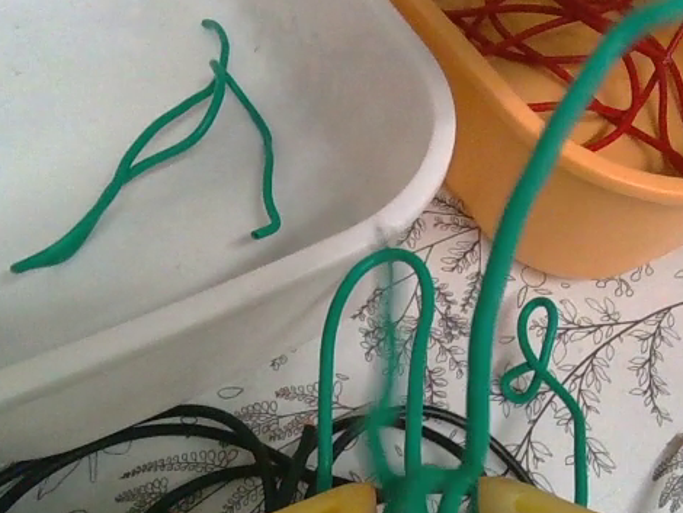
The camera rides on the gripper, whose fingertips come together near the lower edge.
[INFO] hand-cam up/down offset from the tool axis to the orange tub at (x=644, y=215): up 0.027 metres
[INFO] gripper lateral delta to the white tub at (x=237, y=332): left 0.041 metres
[INFO] Up/down to aim the fingers at the white tub at (x=237, y=332) (camera frame): up
[INFO] required lateral move for the orange tub at (x=644, y=215): right
[INFO] the white tub at (x=237, y=332) depth along approach from the jaw tips: 0.038 metres
